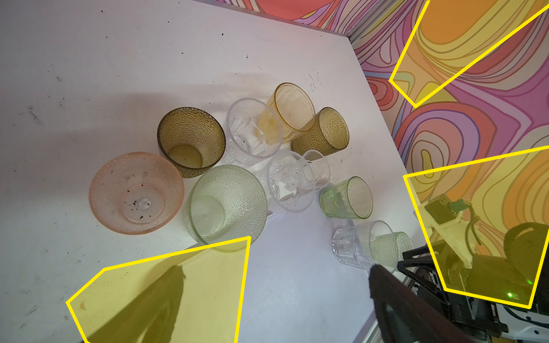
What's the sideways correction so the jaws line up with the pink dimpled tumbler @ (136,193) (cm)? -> Roughly 17.1 cm to the left for the pink dimpled tumbler @ (136,193).
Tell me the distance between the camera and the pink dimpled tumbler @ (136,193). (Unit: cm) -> 23.9 cm.
